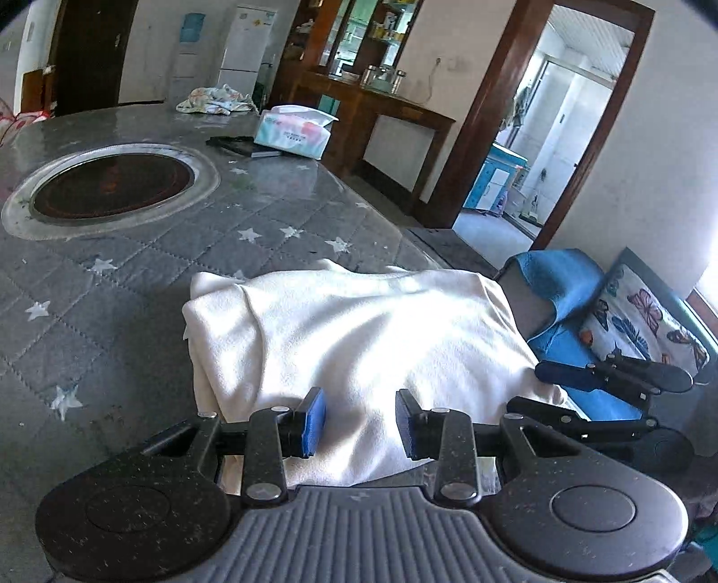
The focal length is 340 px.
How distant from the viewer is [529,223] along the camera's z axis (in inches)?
136.00

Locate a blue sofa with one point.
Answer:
(565,323)

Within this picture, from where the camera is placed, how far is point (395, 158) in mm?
2301

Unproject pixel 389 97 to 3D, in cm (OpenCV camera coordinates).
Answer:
(14.8, -115.0, 149.9)

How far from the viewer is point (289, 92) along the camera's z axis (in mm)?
3267

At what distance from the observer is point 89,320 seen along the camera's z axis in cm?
17.2

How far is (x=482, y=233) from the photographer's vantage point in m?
2.62

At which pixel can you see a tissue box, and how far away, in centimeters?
[294, 130], 48.0 centimeters

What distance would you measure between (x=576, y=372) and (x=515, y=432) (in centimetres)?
19.1

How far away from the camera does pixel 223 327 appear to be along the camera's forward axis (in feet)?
0.59

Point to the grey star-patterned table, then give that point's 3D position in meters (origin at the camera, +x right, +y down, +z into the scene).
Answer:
[134, 269], at (-0.180, -0.036, 0.220)

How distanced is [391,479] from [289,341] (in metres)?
0.10

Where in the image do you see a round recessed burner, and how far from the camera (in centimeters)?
[112, 185], 30.6 centimeters

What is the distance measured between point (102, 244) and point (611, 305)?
152.1 cm

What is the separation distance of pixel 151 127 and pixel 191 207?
1.307ft

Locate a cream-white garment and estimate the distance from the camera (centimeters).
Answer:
[359, 328], 21.6 centimeters

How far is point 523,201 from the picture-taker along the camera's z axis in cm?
336.0

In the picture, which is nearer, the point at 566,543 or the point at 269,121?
the point at 566,543

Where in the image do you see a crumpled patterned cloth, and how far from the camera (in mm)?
(213,100), 678 mm

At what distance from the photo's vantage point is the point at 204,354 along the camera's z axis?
0.17 meters

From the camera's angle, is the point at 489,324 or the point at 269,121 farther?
the point at 269,121

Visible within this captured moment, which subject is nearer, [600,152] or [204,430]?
[204,430]

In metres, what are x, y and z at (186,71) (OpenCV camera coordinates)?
(-2.038, -2.828, 2.710)
